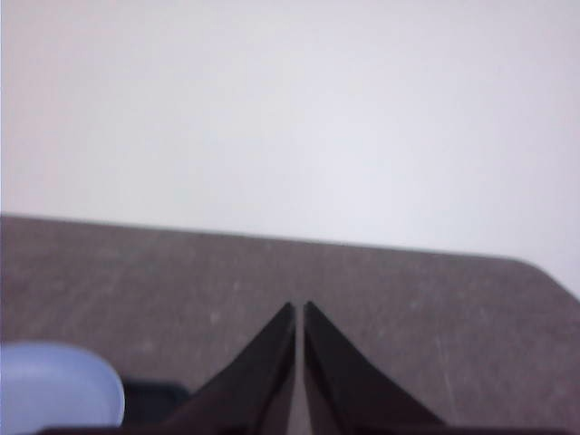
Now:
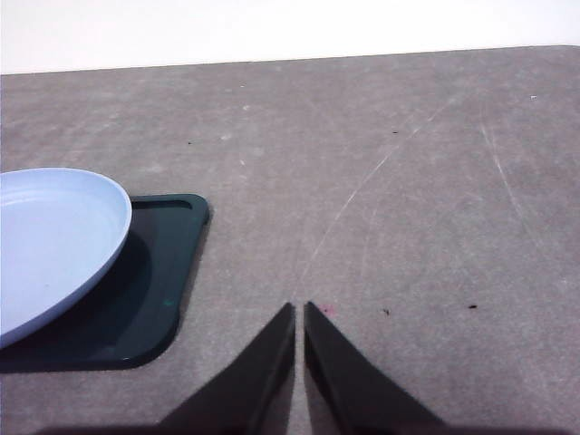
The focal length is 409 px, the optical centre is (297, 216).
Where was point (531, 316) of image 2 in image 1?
out of view
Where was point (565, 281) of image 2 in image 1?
out of view
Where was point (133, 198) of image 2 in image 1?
[125, 381]
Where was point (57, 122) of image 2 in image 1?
[63, 279]
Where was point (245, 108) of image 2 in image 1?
[235, 286]
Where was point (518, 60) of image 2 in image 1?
[472, 269]
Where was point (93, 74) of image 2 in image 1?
[104, 228]
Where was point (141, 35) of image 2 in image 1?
[155, 203]
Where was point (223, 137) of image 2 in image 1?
[212, 317]
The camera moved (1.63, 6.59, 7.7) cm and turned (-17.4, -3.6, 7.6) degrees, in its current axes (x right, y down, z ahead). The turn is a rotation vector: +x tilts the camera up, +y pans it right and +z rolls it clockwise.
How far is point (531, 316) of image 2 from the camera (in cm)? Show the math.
In image 1: out of view, so can't triangulate
Depth by eye ≈ 24.5 cm
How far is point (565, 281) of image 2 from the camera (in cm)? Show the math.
In image 1: out of view, so can't triangulate
Depth by eye ≈ 26.6 cm
